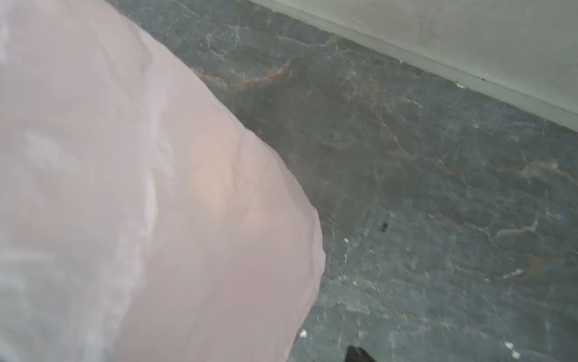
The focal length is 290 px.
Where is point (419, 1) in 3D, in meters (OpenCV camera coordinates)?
(0.129, -0.171, 0.334)

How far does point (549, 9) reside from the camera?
301 mm

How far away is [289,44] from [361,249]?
0.777 feet

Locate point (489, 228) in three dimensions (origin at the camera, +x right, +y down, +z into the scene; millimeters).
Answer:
(182, 43, 309)

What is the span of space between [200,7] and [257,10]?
0.076 meters

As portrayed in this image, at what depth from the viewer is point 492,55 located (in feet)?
1.151

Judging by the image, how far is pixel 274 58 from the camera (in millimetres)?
354

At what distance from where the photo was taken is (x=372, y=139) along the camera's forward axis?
1.079 feet

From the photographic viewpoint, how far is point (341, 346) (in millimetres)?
264

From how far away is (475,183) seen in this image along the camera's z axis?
321 mm

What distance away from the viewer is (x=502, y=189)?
12.66 inches

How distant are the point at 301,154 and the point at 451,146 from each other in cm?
15.1

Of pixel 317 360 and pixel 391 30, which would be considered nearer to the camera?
pixel 317 360

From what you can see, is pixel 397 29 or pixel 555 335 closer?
pixel 555 335

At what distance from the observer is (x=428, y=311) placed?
0.280 m

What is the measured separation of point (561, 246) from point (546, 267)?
0.078ft

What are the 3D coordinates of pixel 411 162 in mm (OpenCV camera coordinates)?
(120, -17, 324)

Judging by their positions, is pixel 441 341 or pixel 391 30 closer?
pixel 441 341

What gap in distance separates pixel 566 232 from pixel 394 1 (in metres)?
0.263

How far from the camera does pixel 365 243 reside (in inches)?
11.59

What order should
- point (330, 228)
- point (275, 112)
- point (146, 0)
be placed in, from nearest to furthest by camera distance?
point (330, 228) → point (275, 112) → point (146, 0)

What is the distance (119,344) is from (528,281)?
1.103 feet

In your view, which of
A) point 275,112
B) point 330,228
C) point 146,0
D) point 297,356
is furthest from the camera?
point 146,0
